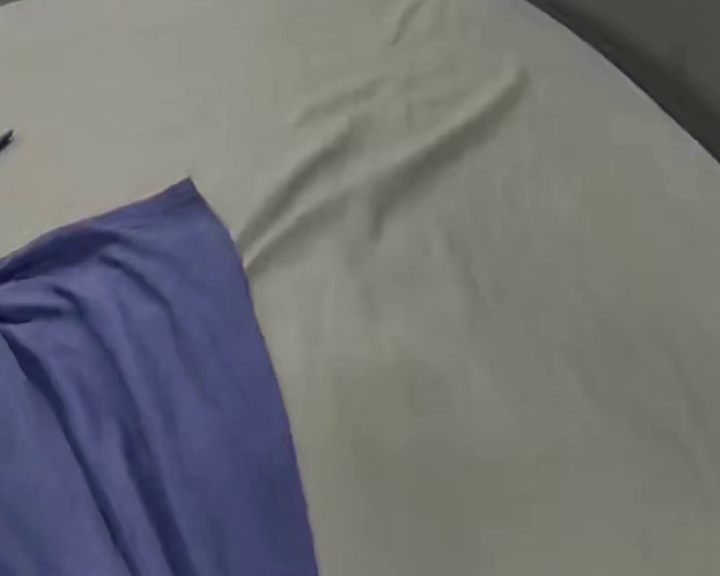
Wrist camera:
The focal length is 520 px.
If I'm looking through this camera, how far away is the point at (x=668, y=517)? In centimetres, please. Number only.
23.5
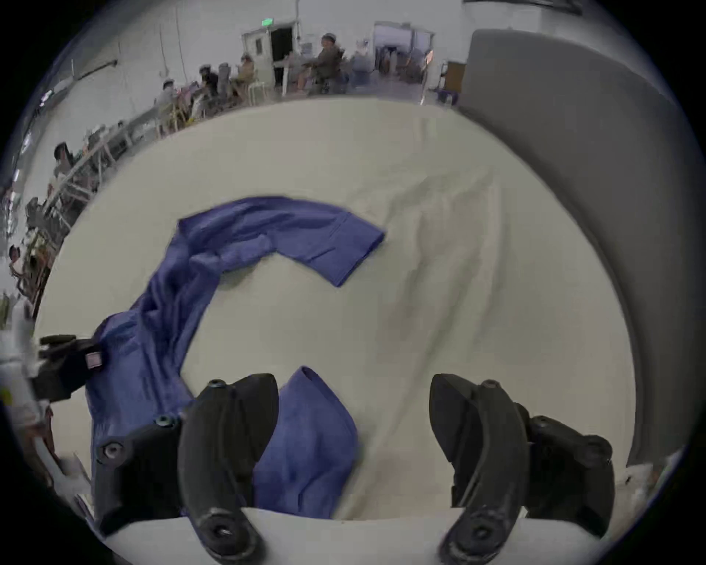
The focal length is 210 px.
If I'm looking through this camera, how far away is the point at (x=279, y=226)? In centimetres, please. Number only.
24.5
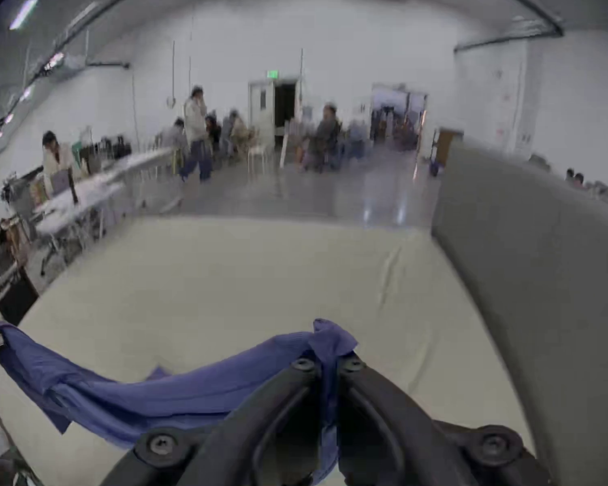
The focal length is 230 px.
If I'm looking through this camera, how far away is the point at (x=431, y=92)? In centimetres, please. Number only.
505.3
